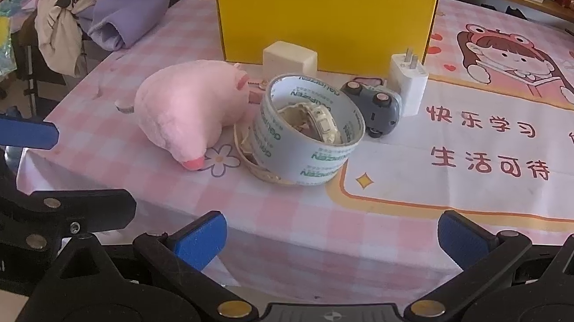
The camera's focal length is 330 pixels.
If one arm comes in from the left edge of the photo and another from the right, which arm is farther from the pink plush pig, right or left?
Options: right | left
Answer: right
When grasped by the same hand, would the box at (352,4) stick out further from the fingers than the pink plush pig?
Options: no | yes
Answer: yes
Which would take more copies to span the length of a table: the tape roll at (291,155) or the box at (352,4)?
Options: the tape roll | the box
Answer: the tape roll
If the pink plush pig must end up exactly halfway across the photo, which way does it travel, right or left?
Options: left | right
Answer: right
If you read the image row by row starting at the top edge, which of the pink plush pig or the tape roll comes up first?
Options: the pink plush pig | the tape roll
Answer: the pink plush pig
